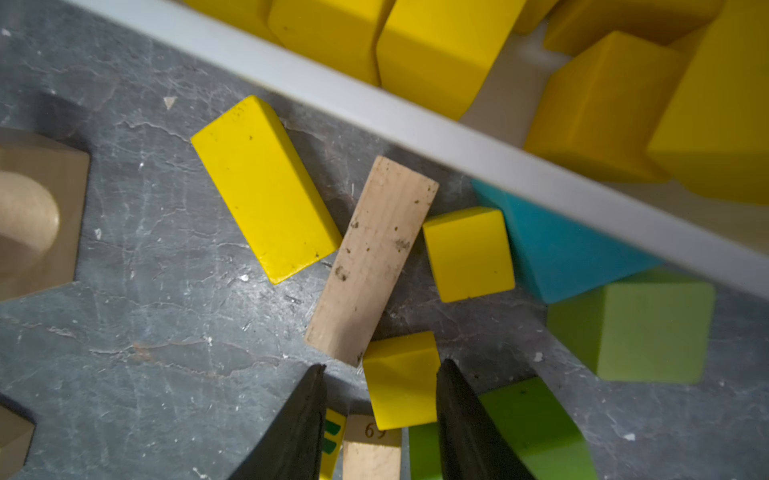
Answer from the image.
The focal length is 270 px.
TCP vertical move in camera frame for the loose yellow block near (401, 391): Down
